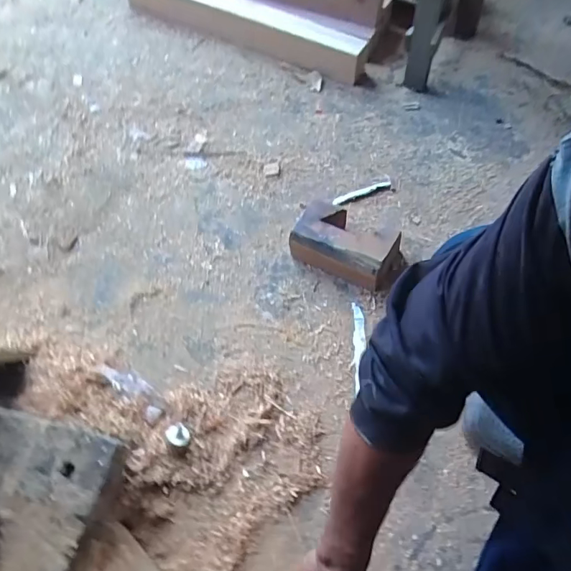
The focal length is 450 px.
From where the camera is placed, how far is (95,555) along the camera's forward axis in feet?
1.806

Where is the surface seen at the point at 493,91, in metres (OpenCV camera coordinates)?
(0.486, -0.453, 1.068)

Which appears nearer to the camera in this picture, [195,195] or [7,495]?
[7,495]

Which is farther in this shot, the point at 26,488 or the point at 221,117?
the point at 221,117

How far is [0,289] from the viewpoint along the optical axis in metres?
0.866

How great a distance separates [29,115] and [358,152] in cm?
82.8

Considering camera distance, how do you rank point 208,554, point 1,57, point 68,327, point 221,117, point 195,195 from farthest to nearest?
point 1,57
point 221,117
point 195,195
point 68,327
point 208,554

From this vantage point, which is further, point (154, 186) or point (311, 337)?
point (154, 186)

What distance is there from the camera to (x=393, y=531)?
611 mm

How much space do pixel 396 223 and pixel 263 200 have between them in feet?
0.911

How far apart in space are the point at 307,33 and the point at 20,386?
1039mm

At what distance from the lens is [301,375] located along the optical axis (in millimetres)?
736

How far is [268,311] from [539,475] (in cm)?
49.8

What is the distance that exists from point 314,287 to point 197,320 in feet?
0.722

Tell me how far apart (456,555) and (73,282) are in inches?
31.34

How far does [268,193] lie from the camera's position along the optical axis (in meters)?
0.978

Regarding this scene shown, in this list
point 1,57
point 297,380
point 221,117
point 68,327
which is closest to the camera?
point 297,380

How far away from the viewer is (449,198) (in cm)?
90.8

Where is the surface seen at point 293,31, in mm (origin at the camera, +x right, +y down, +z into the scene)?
(21, -647, 1179)

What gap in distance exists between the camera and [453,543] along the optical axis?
604mm

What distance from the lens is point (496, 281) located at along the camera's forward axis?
0.320 m

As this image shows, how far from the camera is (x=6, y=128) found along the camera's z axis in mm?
1125

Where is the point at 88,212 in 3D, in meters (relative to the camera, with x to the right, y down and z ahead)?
(-0.415, -0.153, 0.969)
